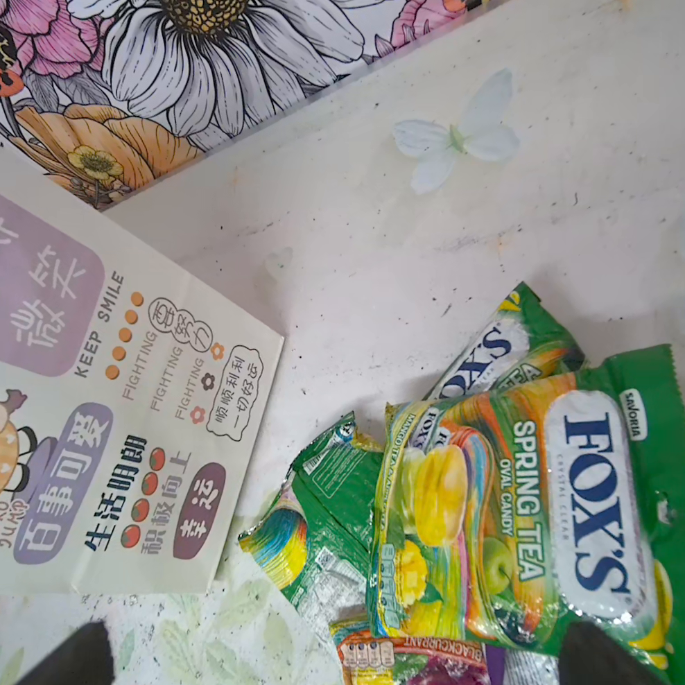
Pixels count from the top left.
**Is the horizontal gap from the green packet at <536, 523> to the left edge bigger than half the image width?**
Yes.

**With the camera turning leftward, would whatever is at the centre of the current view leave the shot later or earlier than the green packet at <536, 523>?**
Later.

